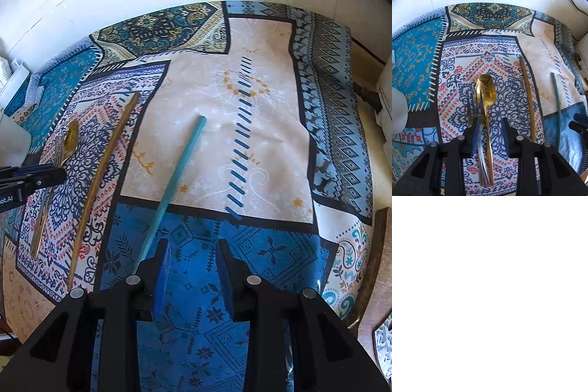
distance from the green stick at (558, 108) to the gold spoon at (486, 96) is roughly 0.149 metres
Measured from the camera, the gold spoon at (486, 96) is 0.126 metres away.
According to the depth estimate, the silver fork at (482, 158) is 0.114 metres from the camera.
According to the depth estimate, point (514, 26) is 0.204 metres from the camera.
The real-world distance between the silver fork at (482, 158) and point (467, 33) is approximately 0.249 metres.
